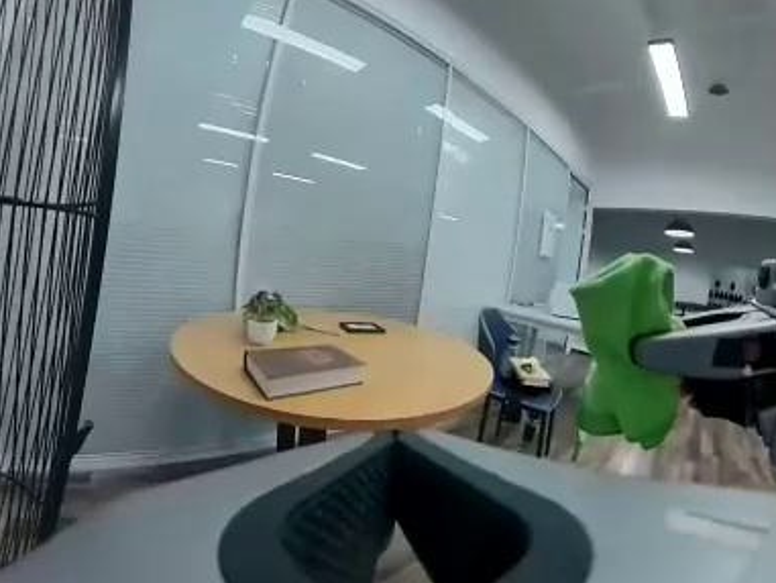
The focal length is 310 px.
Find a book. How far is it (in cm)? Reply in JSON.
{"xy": [284, 372], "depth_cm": 55.3}
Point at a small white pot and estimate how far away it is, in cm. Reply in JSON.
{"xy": [261, 335], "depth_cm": 78.9}
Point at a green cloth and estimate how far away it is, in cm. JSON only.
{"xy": [628, 302], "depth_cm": 18.7}
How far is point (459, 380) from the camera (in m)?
0.759
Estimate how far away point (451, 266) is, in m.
2.075
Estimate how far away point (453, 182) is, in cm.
198.6
